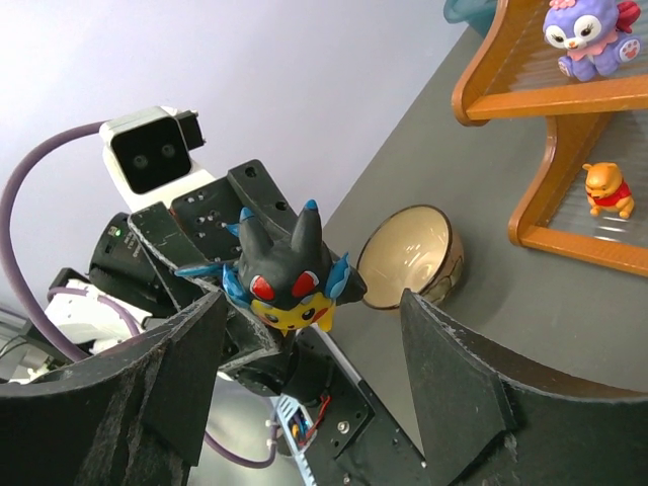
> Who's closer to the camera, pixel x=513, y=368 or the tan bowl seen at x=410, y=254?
pixel x=513, y=368
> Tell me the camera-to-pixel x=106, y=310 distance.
approx. 41 centimetres
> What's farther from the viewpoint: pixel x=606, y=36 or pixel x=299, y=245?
pixel x=606, y=36
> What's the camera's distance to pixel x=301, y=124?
approx. 69 centimetres
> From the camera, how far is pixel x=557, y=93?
approx. 25 centimetres
